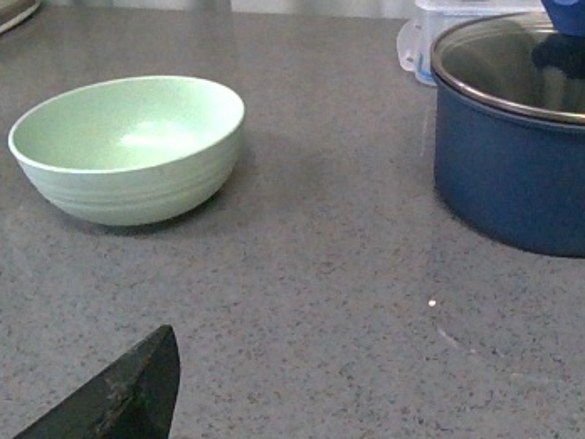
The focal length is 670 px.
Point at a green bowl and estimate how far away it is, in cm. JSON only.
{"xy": [130, 152], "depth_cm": 46.3}
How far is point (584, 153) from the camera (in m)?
0.343
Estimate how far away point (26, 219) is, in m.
0.413
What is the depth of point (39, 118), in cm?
41.2
